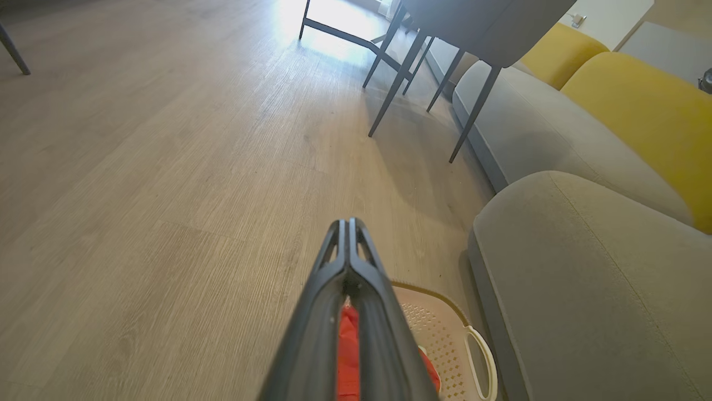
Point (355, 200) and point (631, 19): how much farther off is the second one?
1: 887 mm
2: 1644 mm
1: 887 mm
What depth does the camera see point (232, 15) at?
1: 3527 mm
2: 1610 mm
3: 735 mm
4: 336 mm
2: 1610 mm
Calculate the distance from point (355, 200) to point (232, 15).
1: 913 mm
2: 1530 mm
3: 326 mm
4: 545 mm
2: 1530 mm
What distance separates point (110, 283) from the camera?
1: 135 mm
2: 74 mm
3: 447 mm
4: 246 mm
3: 447 mm
